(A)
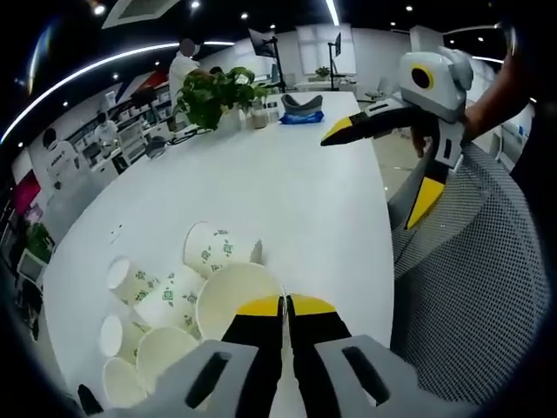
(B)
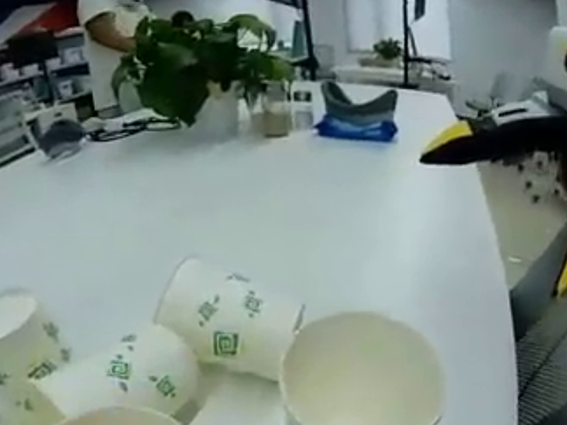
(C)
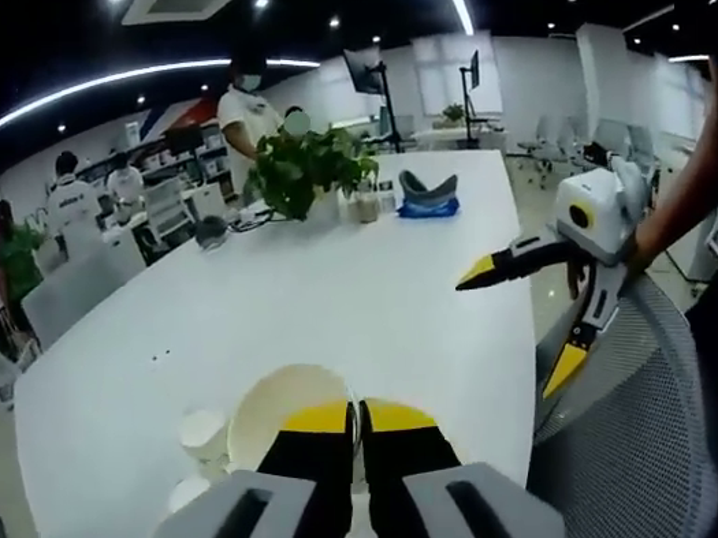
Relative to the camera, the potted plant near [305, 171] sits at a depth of 0.72 meters.
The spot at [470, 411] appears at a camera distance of 0.28 meters.
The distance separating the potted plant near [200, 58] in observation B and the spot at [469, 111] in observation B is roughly 4.80 meters.
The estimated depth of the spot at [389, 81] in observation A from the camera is 3.49 meters.
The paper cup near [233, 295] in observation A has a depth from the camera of 0.13 meters.
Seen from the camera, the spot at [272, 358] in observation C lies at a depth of 0.42 meters.
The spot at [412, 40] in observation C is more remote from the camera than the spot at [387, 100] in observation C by 2.17 meters.
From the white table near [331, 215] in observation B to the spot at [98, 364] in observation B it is 0.34 meters.
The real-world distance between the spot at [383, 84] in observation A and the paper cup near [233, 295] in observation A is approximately 5.56 meters.
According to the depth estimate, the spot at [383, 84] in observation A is 3.56 meters from the camera.
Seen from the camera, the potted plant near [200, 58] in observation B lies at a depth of 0.69 meters.
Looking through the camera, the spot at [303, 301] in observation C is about 0.54 meters away.
